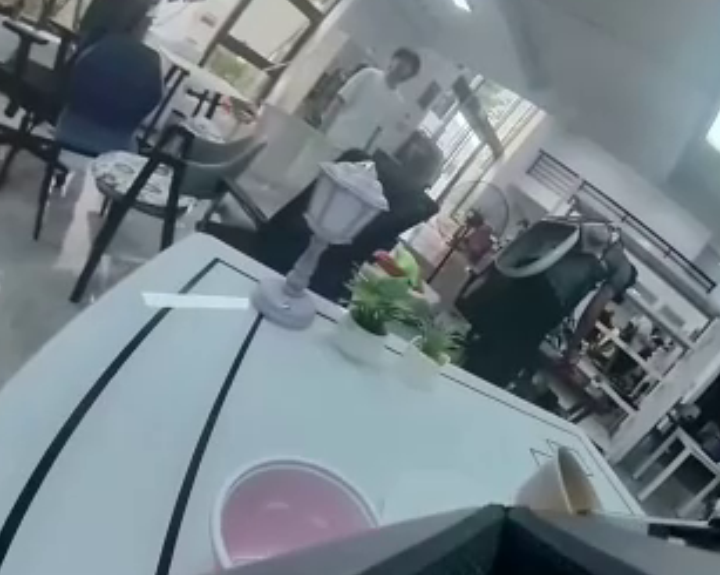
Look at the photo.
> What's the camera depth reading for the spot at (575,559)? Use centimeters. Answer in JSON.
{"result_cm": 5.4}
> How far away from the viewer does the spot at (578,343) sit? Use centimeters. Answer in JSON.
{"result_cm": 171.2}
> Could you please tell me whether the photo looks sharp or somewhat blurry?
The photo looks somewhat soft and blurry, especially in the background.
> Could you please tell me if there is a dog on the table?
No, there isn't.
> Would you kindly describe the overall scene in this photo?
The photo shows a tilted view of a bright indoor room, with a white table marked by black lines in the foreground. On the table are a lamp-shaped object, small potted plants, a round container with pink inside and a tan cup or bowl. Behind it are chairs, windows, shelving and a person in a white top.
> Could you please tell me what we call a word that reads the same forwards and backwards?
A palindrome.
